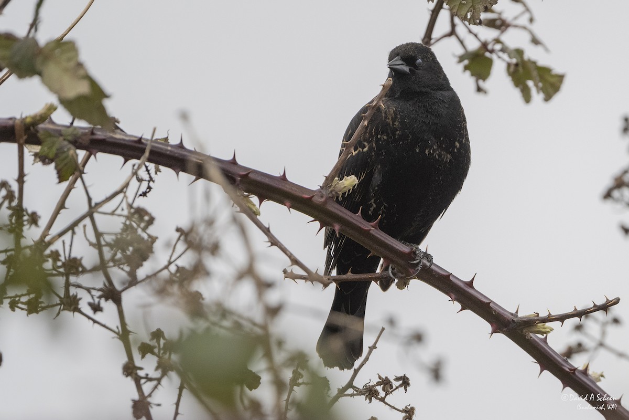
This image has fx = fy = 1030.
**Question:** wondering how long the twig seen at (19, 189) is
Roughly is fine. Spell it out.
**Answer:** Nine centimetres

